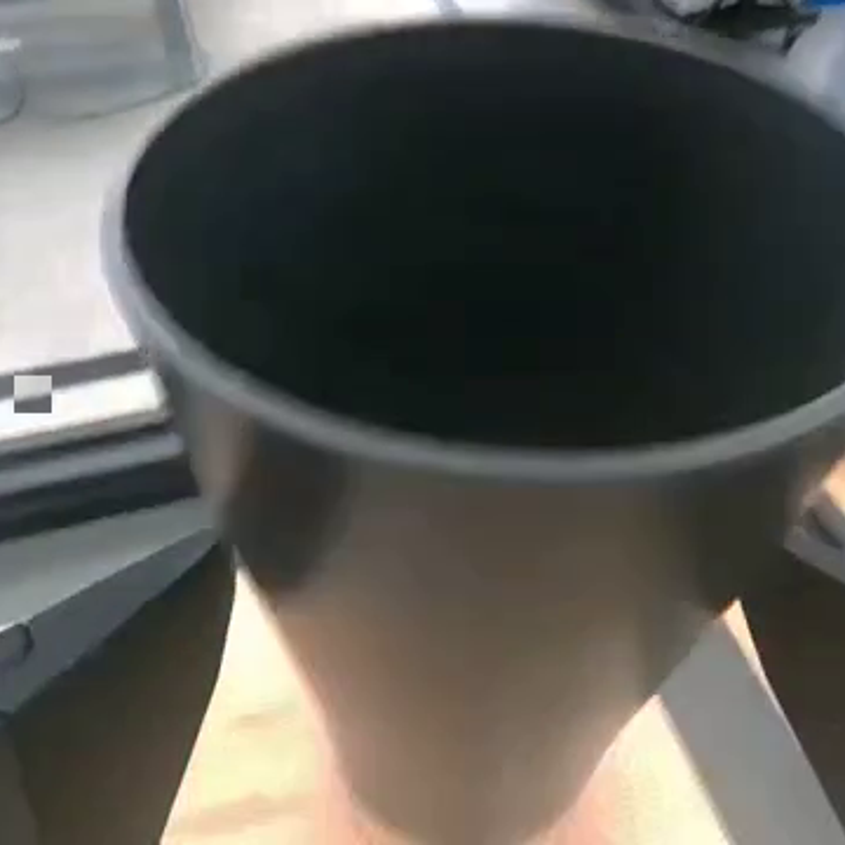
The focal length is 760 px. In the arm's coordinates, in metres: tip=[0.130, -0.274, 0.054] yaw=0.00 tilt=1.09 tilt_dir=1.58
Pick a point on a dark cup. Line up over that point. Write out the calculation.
Dark cup: at (498, 353)
Going straight down, the gripper lands at: (481, 733)
Offset right in the image ≈ 0.003 m
Offset up in the image ≈ 0.040 m
Image right, in the arm's axes = (cos(yaw), sin(yaw)) = (cos(0.00), sin(0.00)) = (1.000, 0.000)
Image up, in the arm's axes = (-sin(yaw), cos(yaw)) = (0.000, 1.000)
Move = offset right · image right + offset up · image up = 0.003 · (1.000, 0.000) + 0.040 · (0.000, 1.000) = (0.003, 0.040) m
Target = tip + move = (0.130, -0.274) + (0.003, 0.040) = (0.133, -0.234) m
Distance to move = √(0.003² + 0.040²) = 0.040 m
Lined up before the move (within 0.02 m)? 0.040 ≥ 0.02, so no
